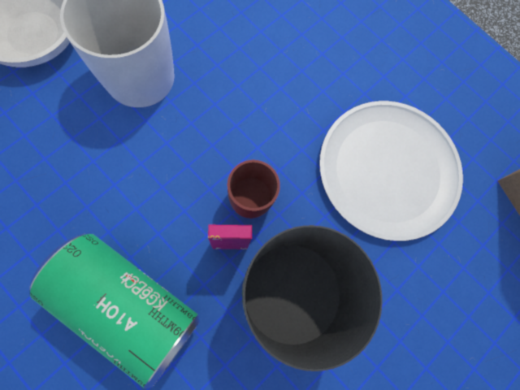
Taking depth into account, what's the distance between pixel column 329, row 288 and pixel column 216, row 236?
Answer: 0.130m
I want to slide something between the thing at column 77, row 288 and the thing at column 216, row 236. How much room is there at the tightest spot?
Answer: 0.052m
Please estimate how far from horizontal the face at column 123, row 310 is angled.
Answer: 11 degrees
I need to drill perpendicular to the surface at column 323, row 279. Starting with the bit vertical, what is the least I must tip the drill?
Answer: 0 degrees
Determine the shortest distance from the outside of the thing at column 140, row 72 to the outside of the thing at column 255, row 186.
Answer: 0.112m
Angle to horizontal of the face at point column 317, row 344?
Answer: 86 degrees
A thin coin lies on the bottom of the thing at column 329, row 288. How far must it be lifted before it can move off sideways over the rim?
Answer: 0.091m
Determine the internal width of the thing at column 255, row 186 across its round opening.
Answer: 0.041m
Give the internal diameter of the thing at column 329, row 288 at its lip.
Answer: 0.094m
